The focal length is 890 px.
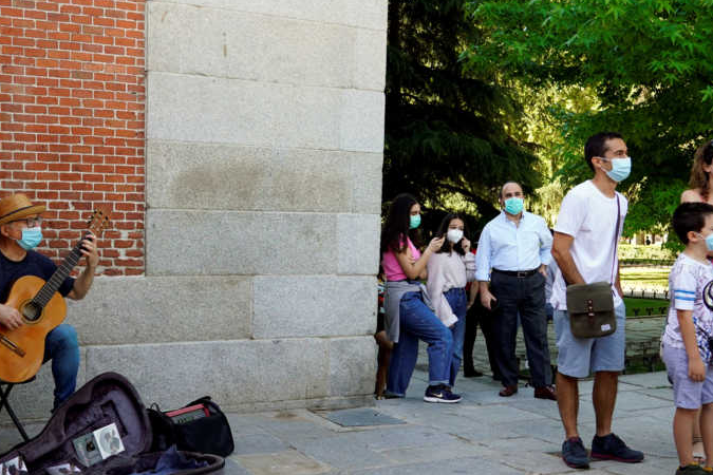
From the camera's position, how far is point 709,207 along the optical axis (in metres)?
5.19

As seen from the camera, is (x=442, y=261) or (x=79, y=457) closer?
(x=79, y=457)

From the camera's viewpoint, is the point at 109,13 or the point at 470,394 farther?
the point at 470,394

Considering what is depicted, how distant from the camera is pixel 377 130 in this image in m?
7.77

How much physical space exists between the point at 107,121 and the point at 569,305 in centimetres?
361

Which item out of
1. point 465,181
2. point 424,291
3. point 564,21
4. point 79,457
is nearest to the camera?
point 79,457

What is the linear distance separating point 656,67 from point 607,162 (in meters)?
4.26

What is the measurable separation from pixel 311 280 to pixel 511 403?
6.98ft

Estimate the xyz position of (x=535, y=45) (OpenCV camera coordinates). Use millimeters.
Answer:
(2091, -2250, 10739)

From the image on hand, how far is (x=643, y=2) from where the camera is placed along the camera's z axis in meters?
9.08

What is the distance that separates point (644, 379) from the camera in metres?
9.39

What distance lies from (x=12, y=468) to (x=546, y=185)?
16829 mm

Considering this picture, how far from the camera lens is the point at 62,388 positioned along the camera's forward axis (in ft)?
18.0

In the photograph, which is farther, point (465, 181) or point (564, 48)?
point (465, 181)

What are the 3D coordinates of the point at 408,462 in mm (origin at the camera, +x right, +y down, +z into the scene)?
(331, 1451, 5705)

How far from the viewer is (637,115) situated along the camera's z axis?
439 inches

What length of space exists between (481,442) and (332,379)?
163cm

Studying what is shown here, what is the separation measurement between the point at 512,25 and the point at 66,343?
8.13 meters

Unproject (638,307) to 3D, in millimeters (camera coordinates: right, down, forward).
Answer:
(5786, 1459, 18666)

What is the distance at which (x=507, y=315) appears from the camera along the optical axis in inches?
333

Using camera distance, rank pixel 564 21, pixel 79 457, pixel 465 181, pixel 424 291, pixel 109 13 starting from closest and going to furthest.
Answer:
pixel 79 457 < pixel 109 13 < pixel 424 291 < pixel 564 21 < pixel 465 181

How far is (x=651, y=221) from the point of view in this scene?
426 inches

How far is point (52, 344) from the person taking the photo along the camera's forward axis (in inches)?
214
